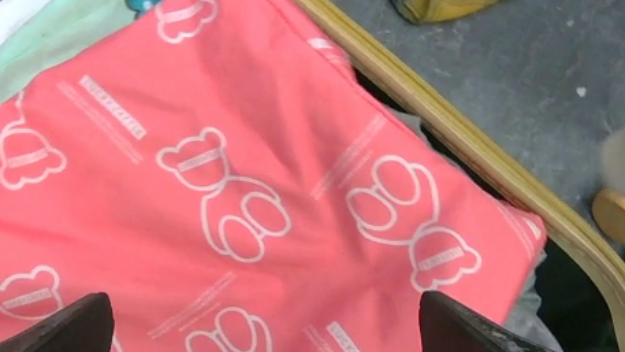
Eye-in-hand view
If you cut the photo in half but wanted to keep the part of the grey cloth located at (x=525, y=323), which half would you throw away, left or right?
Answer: left
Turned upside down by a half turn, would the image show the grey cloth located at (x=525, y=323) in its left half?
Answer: yes
